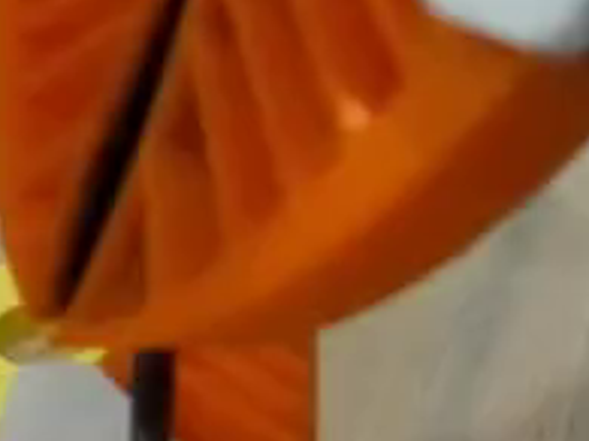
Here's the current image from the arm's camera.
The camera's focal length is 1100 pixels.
Input: Ranking pixel (10, 237) and pixel (545, 433) by distance from the camera, which comes out farther?
Options: pixel (10, 237) | pixel (545, 433)
Output: pixel (545, 433)
Input: Pixel (584, 1): more than 7.6in from the lens or not?
Options: No | Yes
Output: No
Input: Please determine how far apart pixel (584, 1) and pixel (542, 330) are.
Options: 6.6in | 3.0in | 14.3in | 1.4in
Output: 14.3in
Input: Depth of pixel (409, 297) minus depth of pixel (61, 306)?
Options: 17.1in | 33.6in | 24.0in | 12.2in
Output: 12.2in
Input: pixel (542, 330) vs pixel (285, 427), which is further away
Options: pixel (542, 330) | pixel (285, 427)
Output: pixel (542, 330)
